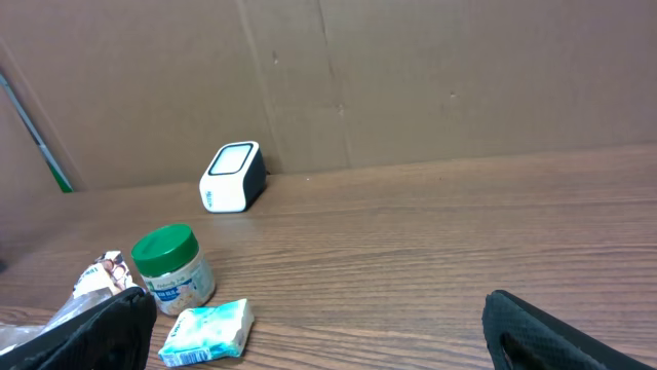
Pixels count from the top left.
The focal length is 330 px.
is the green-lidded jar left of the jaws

Yes.

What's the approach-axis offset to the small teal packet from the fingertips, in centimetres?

14.5

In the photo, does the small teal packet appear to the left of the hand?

Yes.

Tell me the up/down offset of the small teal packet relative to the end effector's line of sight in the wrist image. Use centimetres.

down by 17.9

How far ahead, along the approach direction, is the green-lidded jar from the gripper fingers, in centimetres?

20.7

